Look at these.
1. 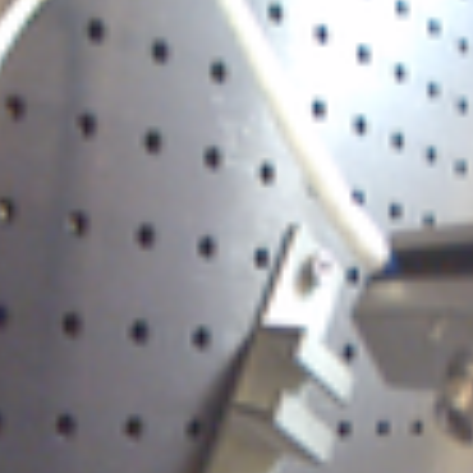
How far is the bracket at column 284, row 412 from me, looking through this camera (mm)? 221 millimeters
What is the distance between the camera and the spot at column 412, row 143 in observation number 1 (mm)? 306 millimeters
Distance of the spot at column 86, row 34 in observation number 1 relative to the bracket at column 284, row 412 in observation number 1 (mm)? 115 millimeters
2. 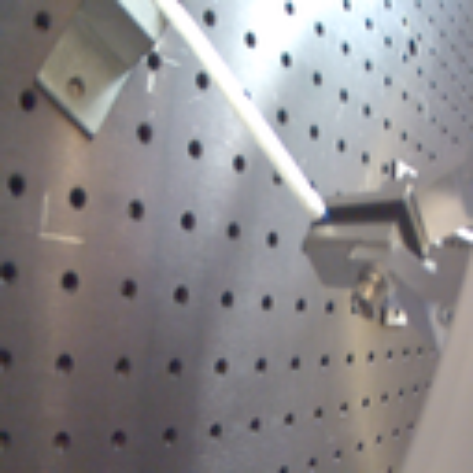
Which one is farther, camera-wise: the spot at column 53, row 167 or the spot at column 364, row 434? the spot at column 364, row 434
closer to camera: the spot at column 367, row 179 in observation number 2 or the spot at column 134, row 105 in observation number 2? the spot at column 134, row 105 in observation number 2
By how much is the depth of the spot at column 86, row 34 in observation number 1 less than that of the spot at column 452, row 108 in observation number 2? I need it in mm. 120 millimeters
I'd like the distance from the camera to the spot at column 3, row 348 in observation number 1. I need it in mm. 195 millimeters
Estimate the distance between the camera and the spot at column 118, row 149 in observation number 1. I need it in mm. 220 millimeters
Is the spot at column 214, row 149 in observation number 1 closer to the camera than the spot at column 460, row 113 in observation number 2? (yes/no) yes
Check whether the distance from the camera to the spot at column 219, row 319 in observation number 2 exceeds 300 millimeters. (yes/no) no
